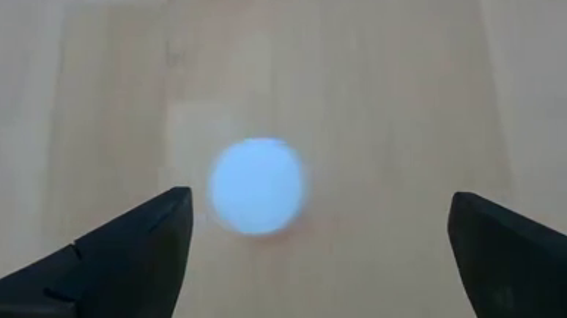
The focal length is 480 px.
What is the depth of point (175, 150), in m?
0.195
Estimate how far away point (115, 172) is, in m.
0.193
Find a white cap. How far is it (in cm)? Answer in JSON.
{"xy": [257, 185], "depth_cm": 12.7}
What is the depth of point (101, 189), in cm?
19.1
